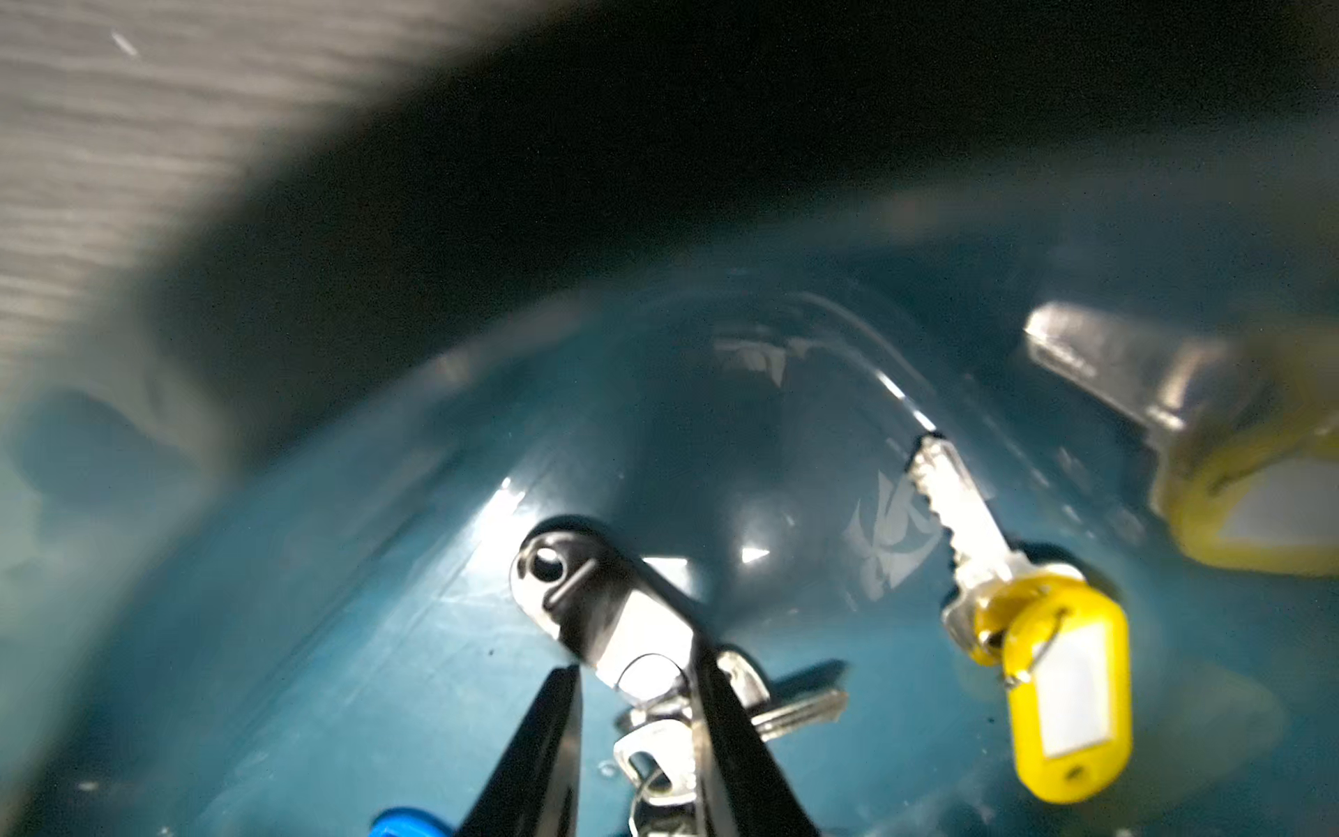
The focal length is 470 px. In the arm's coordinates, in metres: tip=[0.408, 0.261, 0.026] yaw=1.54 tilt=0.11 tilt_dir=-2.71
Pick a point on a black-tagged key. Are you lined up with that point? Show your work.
Black-tagged key: pixel (579, 586)
Spot straight below the gripper: (655, 663)
Gap right in the picture ≈ -0.016 m
Gap up in the picture ≈ 0.015 m
Picture right, in the arm's axes = (cos(yaw), sin(yaw)) = (cos(1.54), sin(1.54)) = (0.031, 1.000)
Picture up, in the arm's axes = (-sin(yaw), cos(yaw)) = (-1.000, 0.031)
Move = gap right × picture right + gap up × picture up = -0.016 × (0.031, 1.000) + 0.015 × (-1.000, 0.031) = (-0.015, -0.016) m
New position = tip + move = (0.408, 0.261) + (-0.015, -0.016) = (0.393, 0.245) m
Distance to move = √((-0.015)² + (-0.016)²) = 0.022 m
Lined up (within 0.02 m)? 0.022 ≥ 0.02, so no
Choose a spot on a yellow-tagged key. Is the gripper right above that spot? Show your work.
Yellow-tagged key: pixel (1057, 689)
Spot straight below the gripper: (655, 663)
Gap right in the picture ≈ 0.079 m
Gap up in the picture ≈ 0.002 m
Picture right, in the arm's axes = (cos(yaw), sin(yaw)) = (cos(1.54), sin(1.54)) = (0.031, 1.000)
Picture up, in the arm's axes = (-sin(yaw), cos(yaw)) = (-1.000, 0.031)
Move = gap right × picture right + gap up × picture up = 0.079 × (0.031, 1.000) + 0.002 × (-1.000, 0.031) = (0.000, 0.079) m
New position = tip + move = (0.408, 0.261) + (0.000, 0.079) = (0.408, 0.340) m
Distance to move = √(0.000² + 0.079²) = 0.079 m
Lined up (within 0.02 m)? 0.079 ≥ 0.02, so no
